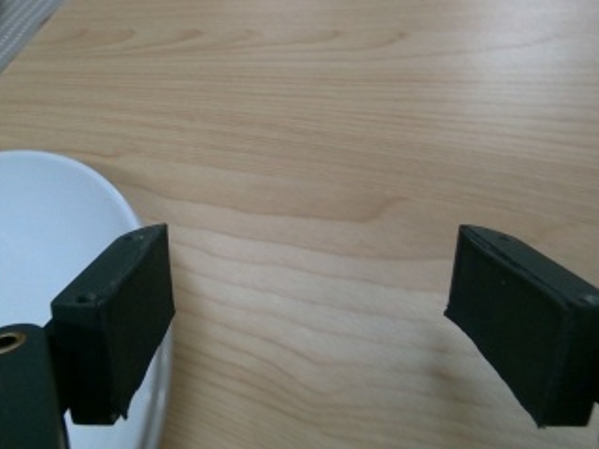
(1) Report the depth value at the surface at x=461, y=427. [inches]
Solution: 4.5 inches
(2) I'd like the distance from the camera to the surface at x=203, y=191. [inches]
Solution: 6.9 inches
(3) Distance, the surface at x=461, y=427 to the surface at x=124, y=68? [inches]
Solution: 9.6 inches
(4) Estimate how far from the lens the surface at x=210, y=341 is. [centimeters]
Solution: 14.1 centimeters
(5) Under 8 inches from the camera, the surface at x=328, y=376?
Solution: yep
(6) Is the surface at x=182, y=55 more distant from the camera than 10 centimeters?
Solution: yep
